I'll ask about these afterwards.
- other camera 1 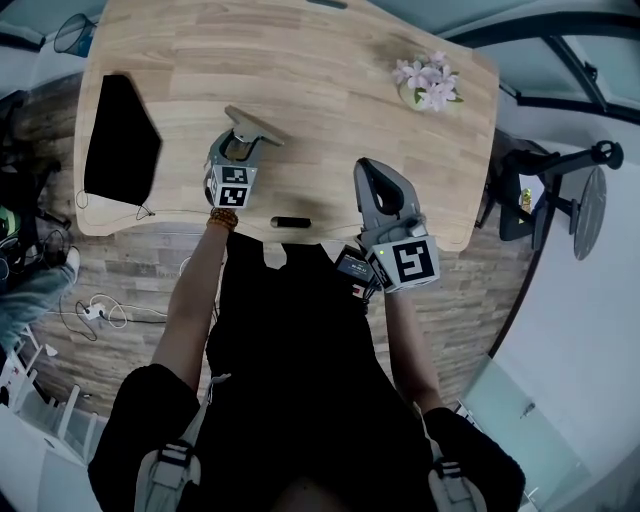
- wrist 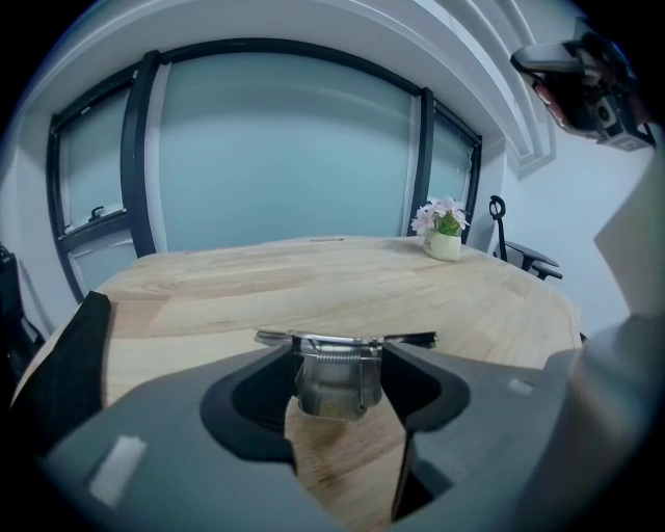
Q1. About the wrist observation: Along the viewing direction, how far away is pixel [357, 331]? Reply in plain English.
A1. Pixel [357, 331] sits about 0.163 meters away.

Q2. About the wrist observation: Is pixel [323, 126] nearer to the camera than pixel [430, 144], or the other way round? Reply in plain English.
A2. Should be pixel [323, 126].

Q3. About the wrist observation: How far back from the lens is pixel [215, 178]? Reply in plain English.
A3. I'd say 0.568 meters.

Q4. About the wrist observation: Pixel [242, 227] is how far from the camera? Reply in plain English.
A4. That's 0.711 meters.

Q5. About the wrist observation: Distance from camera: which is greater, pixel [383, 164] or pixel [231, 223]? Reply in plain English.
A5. The farther one is pixel [383, 164].

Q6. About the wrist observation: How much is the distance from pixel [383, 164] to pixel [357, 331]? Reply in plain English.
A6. It's about 1.013 meters.

